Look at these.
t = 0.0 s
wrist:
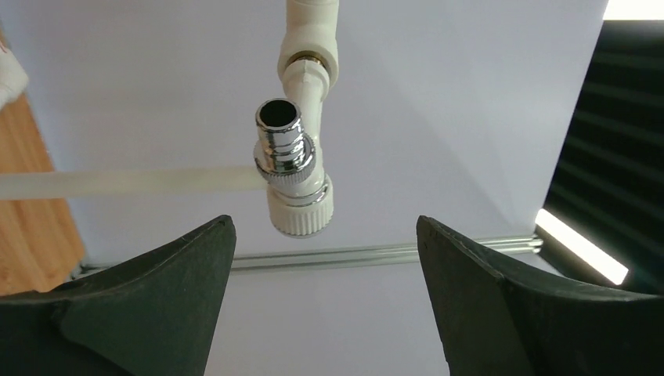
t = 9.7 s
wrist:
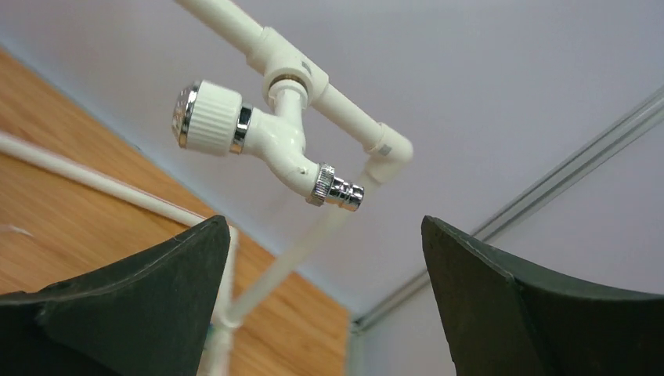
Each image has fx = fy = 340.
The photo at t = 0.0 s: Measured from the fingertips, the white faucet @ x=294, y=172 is 3.2 cm away.
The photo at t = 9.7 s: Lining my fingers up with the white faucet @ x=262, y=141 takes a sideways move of 3.1 cm left.
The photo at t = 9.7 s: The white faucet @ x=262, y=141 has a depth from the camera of 18.6 cm.
